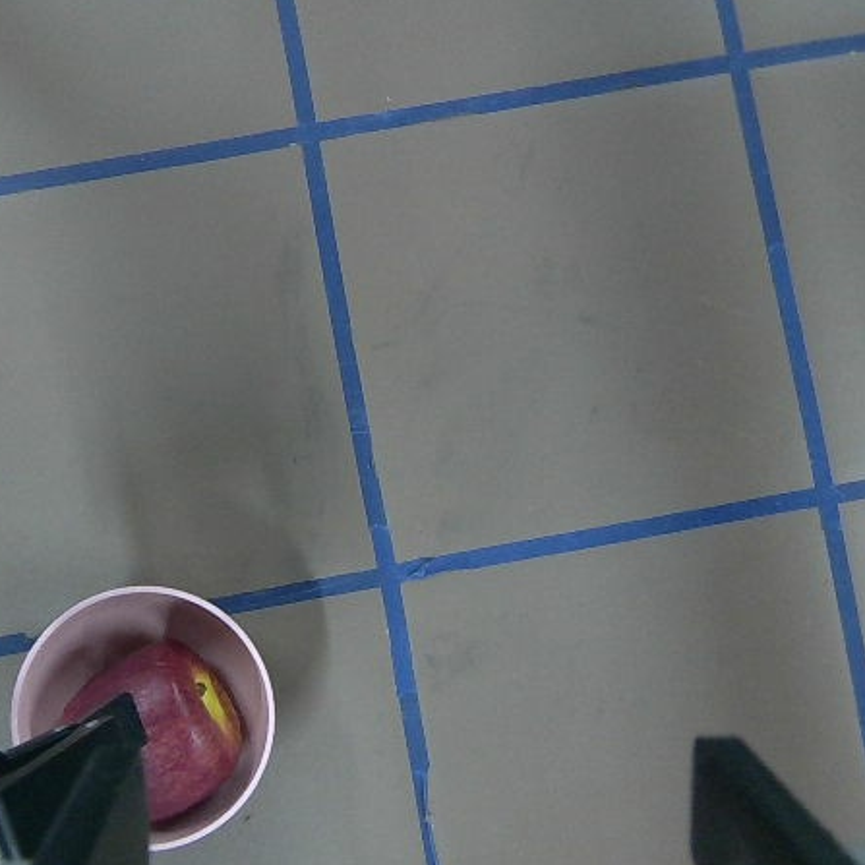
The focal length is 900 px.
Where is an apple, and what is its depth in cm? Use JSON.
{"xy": [194, 726], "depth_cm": 40.2}
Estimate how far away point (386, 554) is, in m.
0.466
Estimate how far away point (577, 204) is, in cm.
47.6
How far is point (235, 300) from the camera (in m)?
0.470
